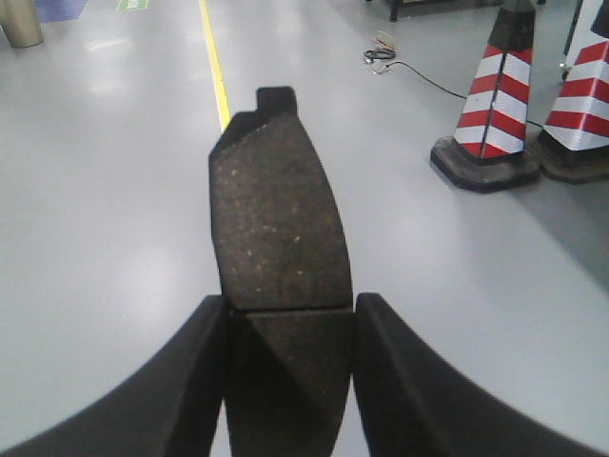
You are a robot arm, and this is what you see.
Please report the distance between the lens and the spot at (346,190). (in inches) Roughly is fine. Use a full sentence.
The range from the camera to the spot at (346,190) is 72 in.

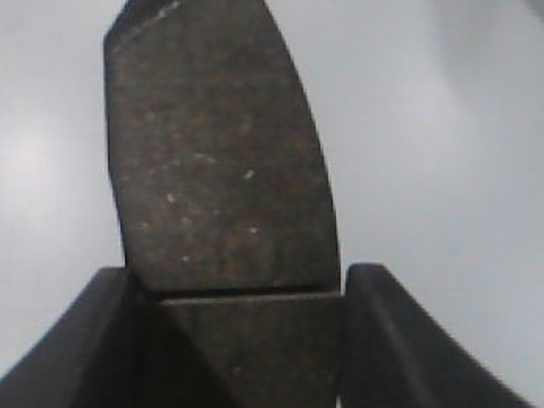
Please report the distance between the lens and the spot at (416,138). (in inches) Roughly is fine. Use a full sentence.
The range from the camera to the spot at (416,138) is 66 in.

